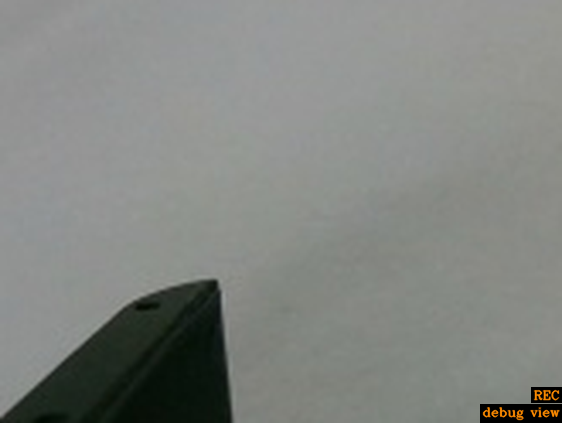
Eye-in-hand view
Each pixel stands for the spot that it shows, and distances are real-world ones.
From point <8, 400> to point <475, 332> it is 9.1 centimetres.
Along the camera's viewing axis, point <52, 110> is 19.9 centimetres out.
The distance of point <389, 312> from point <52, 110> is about 10.2 centimetres.
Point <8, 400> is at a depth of 15.4 centimetres.
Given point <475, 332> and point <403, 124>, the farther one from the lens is point <403, 124>.
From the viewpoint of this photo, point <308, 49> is 19.4 centimetres away.
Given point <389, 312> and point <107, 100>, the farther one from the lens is point <107, 100>.
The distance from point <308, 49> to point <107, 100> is 5.1 centimetres.
